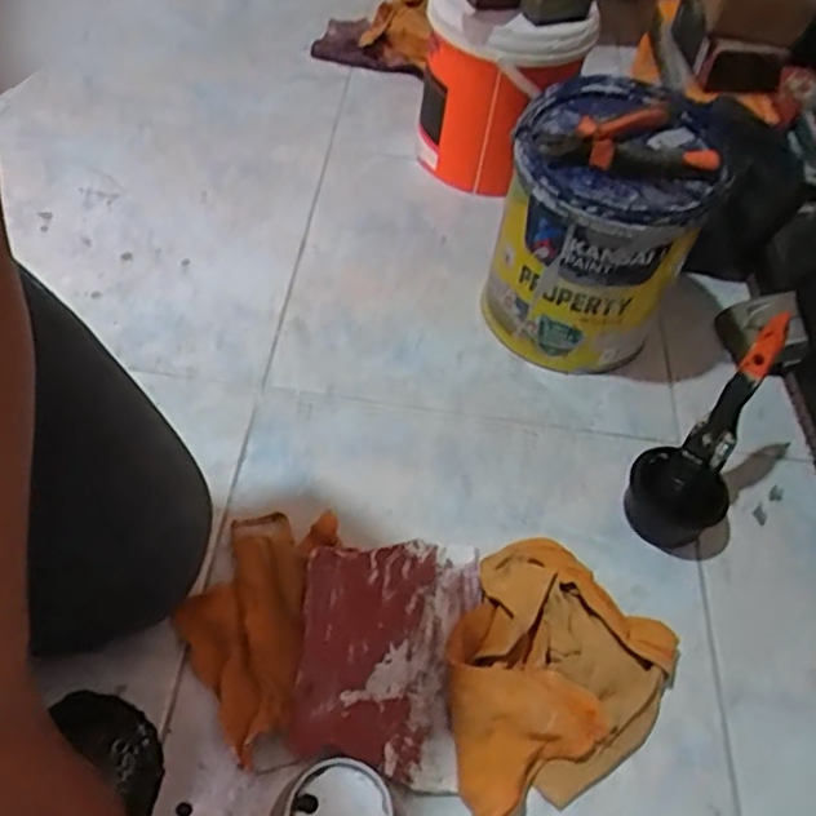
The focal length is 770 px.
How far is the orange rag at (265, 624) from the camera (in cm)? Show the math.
Edges: (320, 515), (247, 766)
Physical size ≈ 19.1 cm
Size in pixels = √((320 - 247)² + (766 - 515)²) = 261 px
Distance from the camera = focal length · physical size / size in pixels = 770 · 19.1 / 261 = 56.3 cm
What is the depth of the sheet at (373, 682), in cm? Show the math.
Edges: (423, 540), (394, 783)
Physical size ≈ 17.6 cm
Size in pixels = √((423 - 394)² + (783 - 540)²) = 245 px
Distance from the camera = focal length · physical size / size in pixels = 770 · 17.6 / 245 = 55.3 cm
